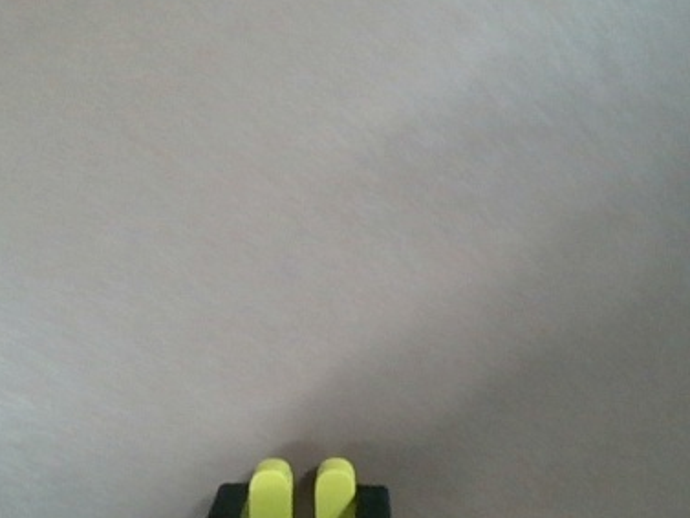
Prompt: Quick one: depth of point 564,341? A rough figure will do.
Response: 17 cm

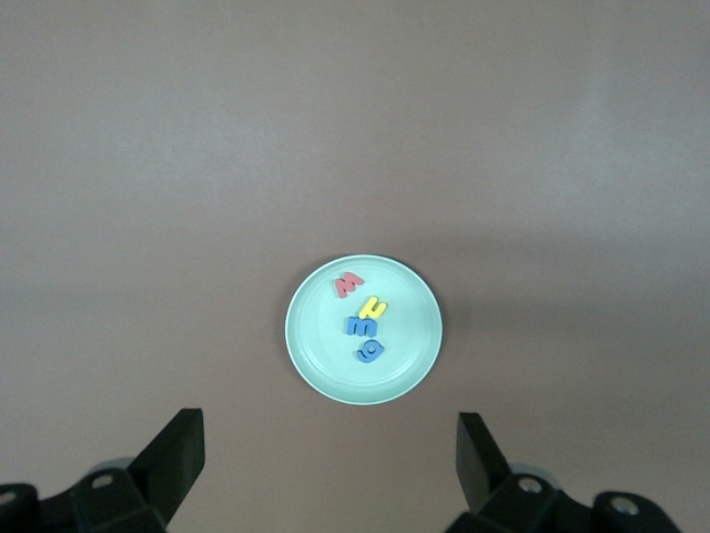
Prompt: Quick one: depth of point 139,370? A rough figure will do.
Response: 58 cm

